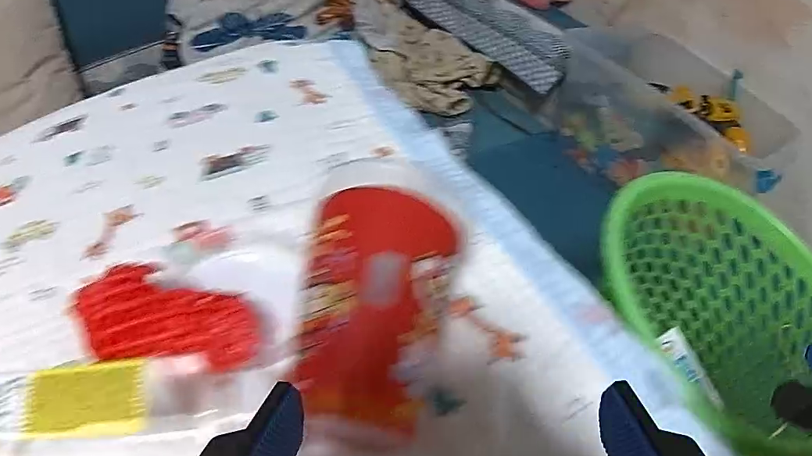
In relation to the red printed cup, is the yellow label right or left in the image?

left

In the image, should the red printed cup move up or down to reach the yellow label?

down

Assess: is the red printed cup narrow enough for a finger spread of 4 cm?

no

